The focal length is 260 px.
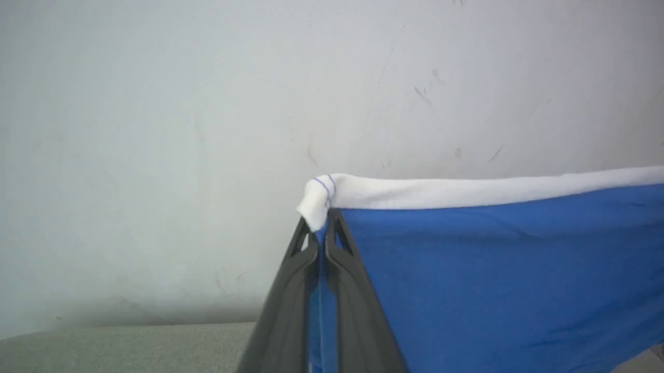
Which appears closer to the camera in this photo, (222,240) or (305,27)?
(305,27)

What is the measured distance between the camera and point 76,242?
35.1cm

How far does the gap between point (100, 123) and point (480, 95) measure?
0.420 meters

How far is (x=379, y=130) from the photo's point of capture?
30.2 centimetres

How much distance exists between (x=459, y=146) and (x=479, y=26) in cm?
13.4

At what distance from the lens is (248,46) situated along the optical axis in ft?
0.797

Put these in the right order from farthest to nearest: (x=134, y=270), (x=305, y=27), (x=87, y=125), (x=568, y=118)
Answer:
1. (x=134, y=270)
2. (x=568, y=118)
3. (x=87, y=125)
4. (x=305, y=27)

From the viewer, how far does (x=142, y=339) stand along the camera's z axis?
0.310 metres

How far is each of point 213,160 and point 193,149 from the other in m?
0.024

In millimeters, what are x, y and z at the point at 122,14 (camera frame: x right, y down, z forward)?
(-185, -148, 218)

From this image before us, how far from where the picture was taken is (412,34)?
25.0 centimetres

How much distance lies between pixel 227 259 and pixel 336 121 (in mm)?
271

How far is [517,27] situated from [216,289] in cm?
54.5

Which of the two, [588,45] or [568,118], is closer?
[588,45]

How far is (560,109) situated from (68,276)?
2.442 feet

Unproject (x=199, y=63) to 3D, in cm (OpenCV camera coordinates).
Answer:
(-12.7, -11.3, 24.7)

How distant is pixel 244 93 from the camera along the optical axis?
10.46 inches

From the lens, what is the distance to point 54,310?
40.1 centimetres

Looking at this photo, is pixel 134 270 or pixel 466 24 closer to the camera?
pixel 466 24

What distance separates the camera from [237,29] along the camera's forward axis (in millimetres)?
235

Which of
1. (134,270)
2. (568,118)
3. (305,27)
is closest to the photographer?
(305,27)

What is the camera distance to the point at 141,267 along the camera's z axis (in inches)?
15.30

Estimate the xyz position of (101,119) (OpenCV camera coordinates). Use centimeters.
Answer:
(-24.3, -6.4, 26.5)
